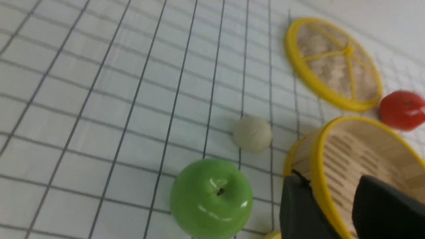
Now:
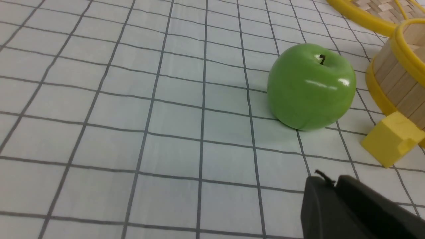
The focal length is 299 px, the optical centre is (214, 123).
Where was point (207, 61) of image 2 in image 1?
[127, 132]
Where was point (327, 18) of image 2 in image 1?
[276, 77]
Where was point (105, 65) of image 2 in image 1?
[8, 134]
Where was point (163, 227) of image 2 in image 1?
out of view
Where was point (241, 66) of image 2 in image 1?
[164, 140]
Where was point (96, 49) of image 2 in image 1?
[3, 109]
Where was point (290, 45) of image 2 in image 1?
[225, 112]
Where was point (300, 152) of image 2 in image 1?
out of view
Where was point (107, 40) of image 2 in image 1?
[20, 96]
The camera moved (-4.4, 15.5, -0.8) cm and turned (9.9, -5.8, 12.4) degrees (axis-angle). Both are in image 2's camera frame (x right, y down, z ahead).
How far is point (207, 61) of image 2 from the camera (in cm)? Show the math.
In image 1: (127, 132)
Lens distortion: small
Without the rotation = (127, 132) rotated by (-9.9, 5.8, -12.4) degrees = (167, 199)
Parallax in y = 199 - 61 = 138 px
Pixels from centre = 199 - 123 = 76 px
Depth = (focal length * move down - pixels from centre * move ahead) / parallax = (299 * 15.5 - 76 * (-0.8)) / 138 = (4634.5 - (-60.8)) / 138 = 4695.3 / 138 = 34.0 cm
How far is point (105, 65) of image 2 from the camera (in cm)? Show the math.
In image 1: (8, 134)
Lens distortion: small
Without the rotation = (8, 134) rotated by (-9.9, 5.8, -12.4) degrees = (56, 224)
Parallax in y = 224 - 65 = 159 px
Pixels from centre = 224 - 123 = 101 px
Depth = (focal length * move down - pixels from centre * move ahead) / parallax = (299 * 15.5 - 101 * (-0.8)) / 159 = (4634.5 - (-80.8)) / 159 = 4715.3 / 159 = 29.7 cm
